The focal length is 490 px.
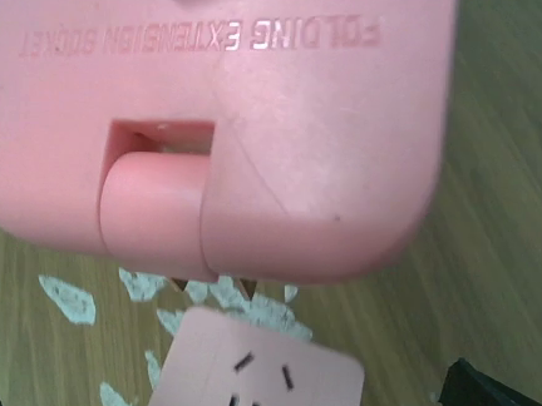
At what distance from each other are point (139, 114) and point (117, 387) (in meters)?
0.19

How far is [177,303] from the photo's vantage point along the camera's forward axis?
0.24m

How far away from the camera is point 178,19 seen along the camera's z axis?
62 millimetres

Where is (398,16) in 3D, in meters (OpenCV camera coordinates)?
(0.014, -0.020, 0.056)

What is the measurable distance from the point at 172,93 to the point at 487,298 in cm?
26.4

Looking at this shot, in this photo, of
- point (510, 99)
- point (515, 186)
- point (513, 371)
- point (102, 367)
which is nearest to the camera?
point (102, 367)

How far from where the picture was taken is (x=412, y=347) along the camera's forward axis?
0.26 meters

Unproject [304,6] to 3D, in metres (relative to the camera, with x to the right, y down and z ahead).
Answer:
(0.004, -0.022, 0.058)

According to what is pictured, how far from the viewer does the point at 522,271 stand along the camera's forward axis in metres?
0.30

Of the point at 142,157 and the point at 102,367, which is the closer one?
the point at 142,157

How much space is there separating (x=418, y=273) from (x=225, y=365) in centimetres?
16.8

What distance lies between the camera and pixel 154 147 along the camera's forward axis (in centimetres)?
6.8

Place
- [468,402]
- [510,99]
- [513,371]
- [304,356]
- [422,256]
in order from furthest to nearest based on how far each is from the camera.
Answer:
1. [510,99]
2. [422,256]
3. [513,371]
4. [304,356]
5. [468,402]

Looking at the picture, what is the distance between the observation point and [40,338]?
21.9 cm

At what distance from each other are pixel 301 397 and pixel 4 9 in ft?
0.40

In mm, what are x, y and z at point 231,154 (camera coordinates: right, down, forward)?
(-5, -6, 58)

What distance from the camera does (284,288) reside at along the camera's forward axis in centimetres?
26.0

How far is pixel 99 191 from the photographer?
0.200 feet

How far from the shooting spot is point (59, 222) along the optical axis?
63mm

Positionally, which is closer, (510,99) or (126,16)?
(126,16)

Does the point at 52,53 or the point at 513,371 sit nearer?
the point at 52,53

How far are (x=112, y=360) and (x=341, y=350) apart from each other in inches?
4.43

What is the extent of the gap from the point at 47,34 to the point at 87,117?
15 mm
